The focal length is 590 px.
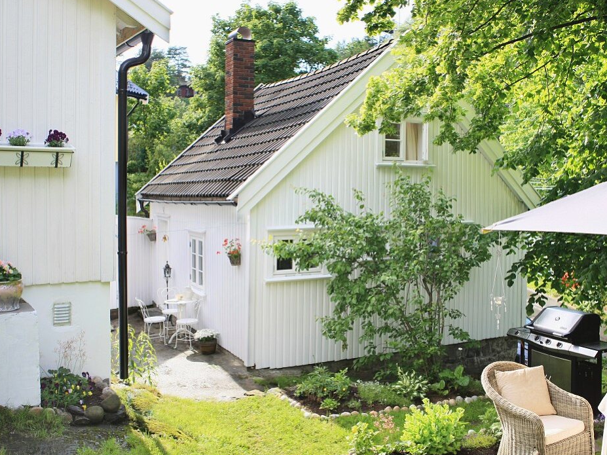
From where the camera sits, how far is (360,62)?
11.7m

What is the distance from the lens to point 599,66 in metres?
9.90

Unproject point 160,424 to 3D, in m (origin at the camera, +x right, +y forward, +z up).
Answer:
(-1.56, 6.35, -2.15)

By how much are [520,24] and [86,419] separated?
8118 mm

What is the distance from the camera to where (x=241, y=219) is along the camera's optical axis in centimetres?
1003

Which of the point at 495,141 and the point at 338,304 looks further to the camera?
the point at 495,141

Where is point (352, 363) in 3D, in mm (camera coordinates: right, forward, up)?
(886, 10620, -2449)

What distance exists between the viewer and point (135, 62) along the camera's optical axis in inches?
309

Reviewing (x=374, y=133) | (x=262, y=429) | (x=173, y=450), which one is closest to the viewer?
(x=173, y=450)

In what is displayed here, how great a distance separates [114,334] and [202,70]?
16.8 metres

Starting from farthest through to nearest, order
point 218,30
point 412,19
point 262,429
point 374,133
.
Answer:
point 218,30 > point 374,133 > point 412,19 > point 262,429

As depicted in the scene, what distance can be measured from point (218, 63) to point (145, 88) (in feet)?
11.9

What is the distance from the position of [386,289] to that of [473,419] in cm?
245

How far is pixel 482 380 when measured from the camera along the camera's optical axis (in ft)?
18.9

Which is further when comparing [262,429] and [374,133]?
[374,133]

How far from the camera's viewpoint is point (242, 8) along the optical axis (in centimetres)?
2745

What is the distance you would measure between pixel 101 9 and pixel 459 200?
7.60 meters

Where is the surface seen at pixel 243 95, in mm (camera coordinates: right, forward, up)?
(-1376, 13369, 3019)

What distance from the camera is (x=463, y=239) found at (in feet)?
31.6

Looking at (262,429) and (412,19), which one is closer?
(262,429)

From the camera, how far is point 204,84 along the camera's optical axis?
24435mm

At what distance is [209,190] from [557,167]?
6.21m

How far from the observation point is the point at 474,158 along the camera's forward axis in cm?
1186
